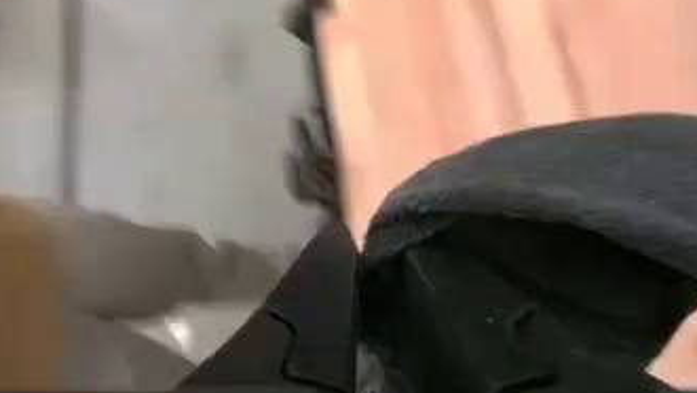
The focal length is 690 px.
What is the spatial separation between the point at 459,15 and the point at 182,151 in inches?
66.59

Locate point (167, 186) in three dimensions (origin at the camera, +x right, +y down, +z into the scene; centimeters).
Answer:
(-59.4, -3.4, 219.6)

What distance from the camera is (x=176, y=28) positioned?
2303mm

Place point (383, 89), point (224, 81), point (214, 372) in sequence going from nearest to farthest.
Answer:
point (214, 372), point (383, 89), point (224, 81)

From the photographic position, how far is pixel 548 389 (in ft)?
0.19

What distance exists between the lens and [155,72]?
233.8 centimetres

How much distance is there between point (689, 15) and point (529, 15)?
12.4 centimetres

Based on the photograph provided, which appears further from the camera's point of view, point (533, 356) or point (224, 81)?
point (224, 81)

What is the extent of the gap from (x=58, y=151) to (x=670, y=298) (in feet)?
9.15

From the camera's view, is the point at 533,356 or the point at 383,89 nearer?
the point at 533,356

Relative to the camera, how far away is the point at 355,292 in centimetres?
8.0

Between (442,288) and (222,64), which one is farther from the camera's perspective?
(222,64)

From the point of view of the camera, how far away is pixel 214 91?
2127 mm

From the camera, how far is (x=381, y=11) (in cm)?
67.1

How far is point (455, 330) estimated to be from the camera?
71 millimetres

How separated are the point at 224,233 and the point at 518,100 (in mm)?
1533

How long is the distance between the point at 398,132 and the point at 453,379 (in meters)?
0.57

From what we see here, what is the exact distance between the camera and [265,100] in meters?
1.99

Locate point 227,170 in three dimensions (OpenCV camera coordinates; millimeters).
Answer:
(-371, -83, 2041)

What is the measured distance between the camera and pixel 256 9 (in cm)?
206.6

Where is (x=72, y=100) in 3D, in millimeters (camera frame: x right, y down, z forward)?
(-1109, -386, 2633)

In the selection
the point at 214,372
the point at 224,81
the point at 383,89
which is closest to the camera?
the point at 214,372

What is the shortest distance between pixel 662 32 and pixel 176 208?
1822 mm
